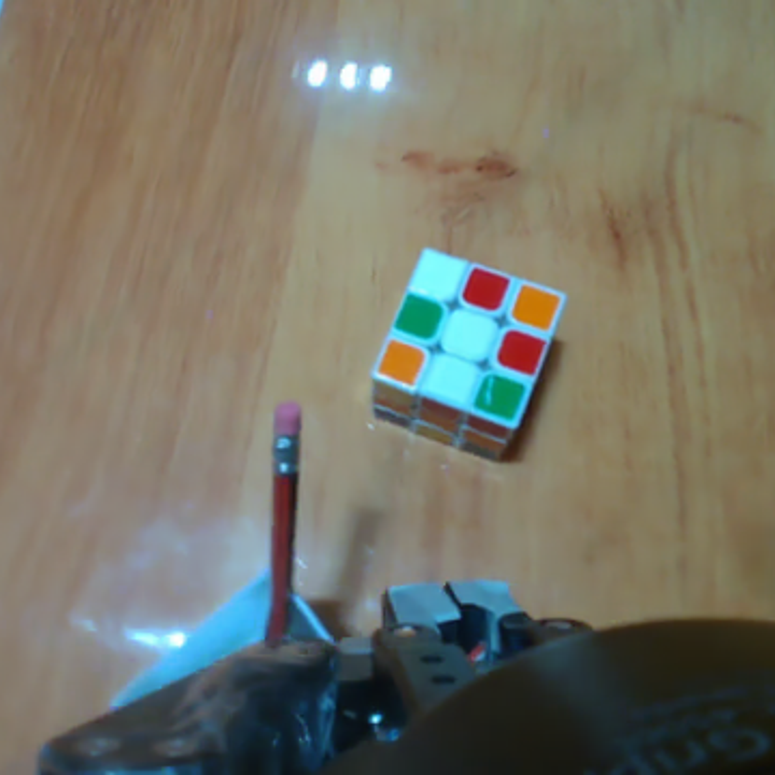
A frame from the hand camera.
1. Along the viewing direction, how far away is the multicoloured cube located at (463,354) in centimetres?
35.1
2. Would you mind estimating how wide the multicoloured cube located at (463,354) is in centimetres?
5.4
